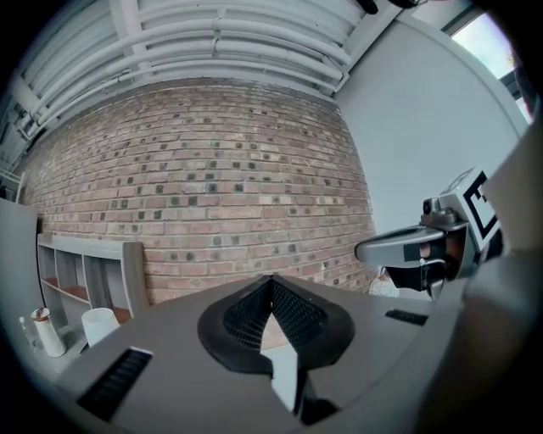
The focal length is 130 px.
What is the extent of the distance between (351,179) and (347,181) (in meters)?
0.062

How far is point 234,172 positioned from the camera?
0.574 meters

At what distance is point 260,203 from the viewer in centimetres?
58.4

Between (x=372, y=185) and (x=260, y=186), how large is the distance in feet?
2.811

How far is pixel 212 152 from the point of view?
1.834 feet

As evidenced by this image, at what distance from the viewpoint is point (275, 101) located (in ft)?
2.463

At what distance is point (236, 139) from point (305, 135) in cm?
45.3

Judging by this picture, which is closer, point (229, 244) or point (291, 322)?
point (291, 322)

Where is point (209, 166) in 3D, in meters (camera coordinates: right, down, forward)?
(-0.290, -0.234, 0.545)

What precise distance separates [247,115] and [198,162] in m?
0.427

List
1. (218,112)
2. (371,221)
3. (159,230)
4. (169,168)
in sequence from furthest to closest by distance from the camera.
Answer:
(371,221)
(218,112)
(169,168)
(159,230)

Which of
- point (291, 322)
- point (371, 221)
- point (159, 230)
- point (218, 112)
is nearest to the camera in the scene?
point (291, 322)

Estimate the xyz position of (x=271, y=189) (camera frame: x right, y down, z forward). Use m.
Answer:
(-0.004, -0.131, 0.611)

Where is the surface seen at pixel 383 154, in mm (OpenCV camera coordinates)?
(797, -444, 696)

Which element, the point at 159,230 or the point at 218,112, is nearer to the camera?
the point at 159,230

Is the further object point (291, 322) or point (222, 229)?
point (222, 229)

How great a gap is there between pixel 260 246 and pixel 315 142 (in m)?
0.742

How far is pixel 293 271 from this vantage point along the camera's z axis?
0.573 meters

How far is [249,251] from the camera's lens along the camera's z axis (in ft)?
1.749

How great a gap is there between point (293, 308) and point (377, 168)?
43.69 inches

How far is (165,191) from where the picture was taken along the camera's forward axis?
18.46 inches

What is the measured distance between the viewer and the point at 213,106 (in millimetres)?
606

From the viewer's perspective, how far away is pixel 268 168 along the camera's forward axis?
2.059ft
